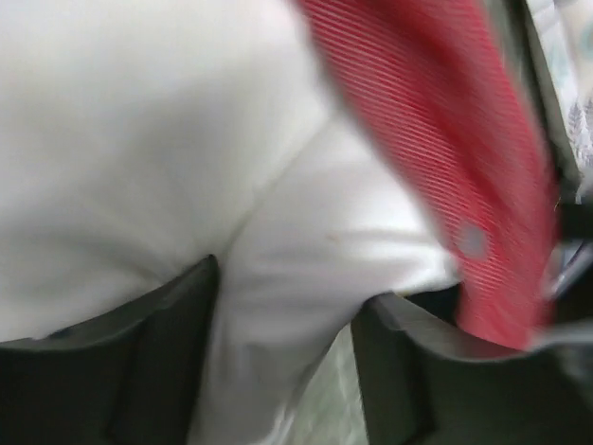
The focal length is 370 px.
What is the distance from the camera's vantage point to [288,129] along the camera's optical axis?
129mm

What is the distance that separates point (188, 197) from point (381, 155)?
6.8cm

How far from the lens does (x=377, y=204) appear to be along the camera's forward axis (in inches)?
4.95

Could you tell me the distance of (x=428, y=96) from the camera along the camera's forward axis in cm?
13.3

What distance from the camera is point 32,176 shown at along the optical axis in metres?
0.099

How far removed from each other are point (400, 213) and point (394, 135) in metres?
0.028

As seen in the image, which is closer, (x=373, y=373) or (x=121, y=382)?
(x=121, y=382)

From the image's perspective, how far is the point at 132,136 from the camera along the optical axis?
110 mm

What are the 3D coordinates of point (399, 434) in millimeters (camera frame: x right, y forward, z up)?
(21, 75, -43)

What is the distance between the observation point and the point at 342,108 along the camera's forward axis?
0.437 feet

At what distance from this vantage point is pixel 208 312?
132 millimetres

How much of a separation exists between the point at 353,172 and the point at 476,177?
0.049 meters

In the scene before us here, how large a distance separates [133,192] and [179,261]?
0.088ft

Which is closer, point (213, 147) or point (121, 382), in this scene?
point (121, 382)

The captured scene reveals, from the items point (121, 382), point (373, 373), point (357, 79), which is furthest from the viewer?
point (357, 79)

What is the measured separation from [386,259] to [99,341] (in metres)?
0.085

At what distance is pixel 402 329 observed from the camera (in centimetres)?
8.1

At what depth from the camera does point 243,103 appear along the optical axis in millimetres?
122

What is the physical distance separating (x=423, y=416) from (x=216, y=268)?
0.090m

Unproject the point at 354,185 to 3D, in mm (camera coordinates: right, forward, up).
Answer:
(20, 127, 13)

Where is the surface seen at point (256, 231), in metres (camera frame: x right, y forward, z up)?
(-0.014, 0.125, -0.003)

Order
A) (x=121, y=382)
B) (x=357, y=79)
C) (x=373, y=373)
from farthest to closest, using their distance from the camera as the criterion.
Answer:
(x=357, y=79) → (x=373, y=373) → (x=121, y=382)
